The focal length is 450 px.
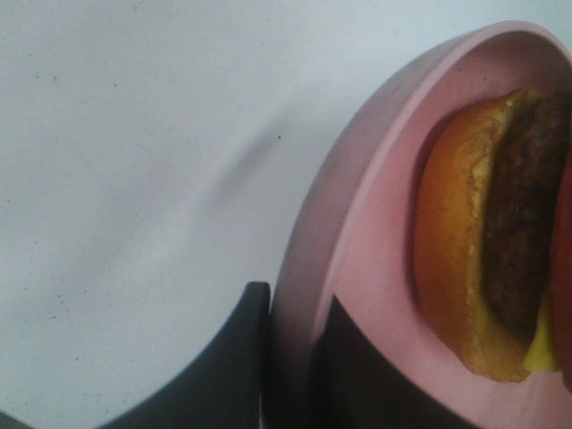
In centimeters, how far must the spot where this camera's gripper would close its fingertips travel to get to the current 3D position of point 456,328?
5.3

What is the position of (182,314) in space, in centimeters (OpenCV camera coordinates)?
(-5.4, 6.1, 23.5)

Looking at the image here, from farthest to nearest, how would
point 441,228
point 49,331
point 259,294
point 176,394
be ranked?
1. point 49,331
2. point 441,228
3. point 259,294
4. point 176,394

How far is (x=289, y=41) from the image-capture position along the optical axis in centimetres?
27.0

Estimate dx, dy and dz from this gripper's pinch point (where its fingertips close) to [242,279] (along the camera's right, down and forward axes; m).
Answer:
(-0.025, 0.016, 0.138)

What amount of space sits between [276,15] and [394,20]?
0.11 metres

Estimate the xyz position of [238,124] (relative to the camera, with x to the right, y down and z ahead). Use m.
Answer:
(-0.027, -0.041, 0.250)

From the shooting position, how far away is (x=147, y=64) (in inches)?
8.49

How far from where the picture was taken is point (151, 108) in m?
0.22

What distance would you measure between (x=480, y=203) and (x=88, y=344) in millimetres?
177

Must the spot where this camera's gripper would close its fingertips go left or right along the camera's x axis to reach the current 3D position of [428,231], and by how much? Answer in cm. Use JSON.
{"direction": "right", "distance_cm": 4.4}

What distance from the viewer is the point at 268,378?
0.310 ft

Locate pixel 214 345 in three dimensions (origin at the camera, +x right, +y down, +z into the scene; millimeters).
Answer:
(-13, 27, 83)

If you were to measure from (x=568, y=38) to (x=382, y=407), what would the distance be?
615 millimetres

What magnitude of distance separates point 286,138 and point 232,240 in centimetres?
7.1

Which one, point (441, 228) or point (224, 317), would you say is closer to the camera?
point (441, 228)

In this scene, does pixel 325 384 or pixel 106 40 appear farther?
pixel 106 40

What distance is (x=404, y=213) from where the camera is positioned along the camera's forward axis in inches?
5.63

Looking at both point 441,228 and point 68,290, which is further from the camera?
point 68,290

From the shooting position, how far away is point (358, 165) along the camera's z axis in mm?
92

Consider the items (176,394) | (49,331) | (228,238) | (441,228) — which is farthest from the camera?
(228,238)

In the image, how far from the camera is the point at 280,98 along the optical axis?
26.8 centimetres

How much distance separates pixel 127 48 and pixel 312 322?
17.2 cm

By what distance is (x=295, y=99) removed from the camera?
27.6 cm

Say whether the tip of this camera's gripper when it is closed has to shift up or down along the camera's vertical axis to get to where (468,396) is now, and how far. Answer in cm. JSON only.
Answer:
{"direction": "down", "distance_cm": 4.3}

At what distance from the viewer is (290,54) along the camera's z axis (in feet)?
0.89

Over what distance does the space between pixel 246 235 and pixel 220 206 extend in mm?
25
